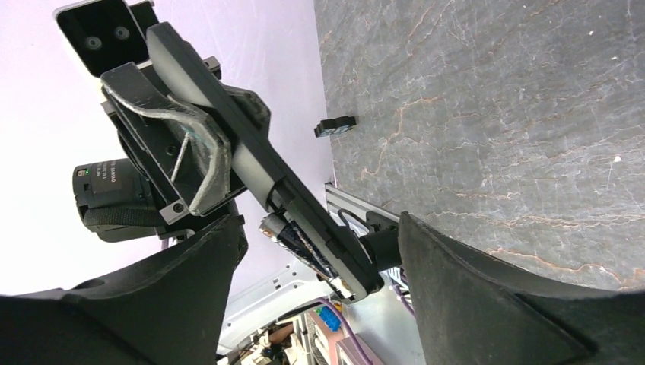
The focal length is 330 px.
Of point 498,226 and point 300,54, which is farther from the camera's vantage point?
point 300,54

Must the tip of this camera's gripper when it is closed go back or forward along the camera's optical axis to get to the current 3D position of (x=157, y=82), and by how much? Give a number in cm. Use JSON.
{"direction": "forward", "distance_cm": 5.6}

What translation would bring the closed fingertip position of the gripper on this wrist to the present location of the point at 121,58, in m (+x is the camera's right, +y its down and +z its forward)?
(-0.134, -0.101, 0.071)

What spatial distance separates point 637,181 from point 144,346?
317mm

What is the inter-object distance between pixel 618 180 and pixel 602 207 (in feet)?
0.083

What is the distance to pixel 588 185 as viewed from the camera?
0.267 m

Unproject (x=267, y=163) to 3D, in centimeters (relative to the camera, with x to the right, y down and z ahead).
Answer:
(-2.1, -0.8, 13.0)

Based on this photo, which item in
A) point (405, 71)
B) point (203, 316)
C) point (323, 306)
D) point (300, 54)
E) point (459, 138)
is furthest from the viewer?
point (323, 306)

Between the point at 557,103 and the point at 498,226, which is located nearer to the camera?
the point at 557,103

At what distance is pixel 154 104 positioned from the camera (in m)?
0.173

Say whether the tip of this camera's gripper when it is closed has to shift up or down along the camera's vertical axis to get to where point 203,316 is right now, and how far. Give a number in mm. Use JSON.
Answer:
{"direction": "down", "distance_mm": 26}

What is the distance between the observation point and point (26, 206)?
0.593 meters

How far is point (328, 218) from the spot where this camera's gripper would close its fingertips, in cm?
2.4

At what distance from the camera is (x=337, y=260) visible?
0.123 meters

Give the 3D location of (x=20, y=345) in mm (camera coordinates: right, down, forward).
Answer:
(-42, 23, 46)

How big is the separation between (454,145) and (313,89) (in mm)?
437

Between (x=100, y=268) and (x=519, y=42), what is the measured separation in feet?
2.571

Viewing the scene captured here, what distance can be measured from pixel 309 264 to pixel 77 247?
688mm

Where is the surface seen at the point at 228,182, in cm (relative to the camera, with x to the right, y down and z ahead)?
(-4.9, 0.0, 17.3)

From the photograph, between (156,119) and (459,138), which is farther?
(459,138)

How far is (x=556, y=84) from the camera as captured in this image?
274 millimetres

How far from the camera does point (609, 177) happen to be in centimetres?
25.2

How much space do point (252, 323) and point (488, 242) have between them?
1.086 feet

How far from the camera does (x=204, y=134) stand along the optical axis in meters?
0.130

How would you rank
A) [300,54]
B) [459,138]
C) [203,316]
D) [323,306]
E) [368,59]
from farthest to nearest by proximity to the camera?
[323,306], [300,54], [368,59], [459,138], [203,316]

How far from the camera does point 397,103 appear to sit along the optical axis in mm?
483

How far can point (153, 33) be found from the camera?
0.145 m
